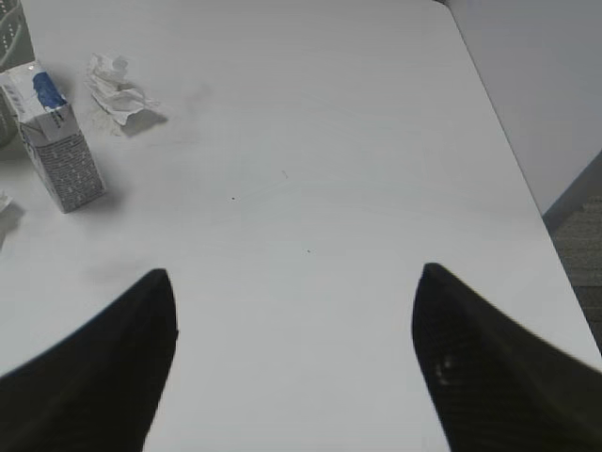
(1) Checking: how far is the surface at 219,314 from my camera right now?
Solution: From the viewpoint of this photo, the surface at 219,314 is 37 cm away.
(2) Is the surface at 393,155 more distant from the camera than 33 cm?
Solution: yes
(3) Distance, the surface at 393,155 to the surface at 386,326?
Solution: The real-world distance between the surface at 393,155 and the surface at 386,326 is approximately 19 cm.
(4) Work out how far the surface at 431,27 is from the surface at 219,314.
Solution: The straight-line distance between the surface at 431,27 and the surface at 219,314 is 49 cm.
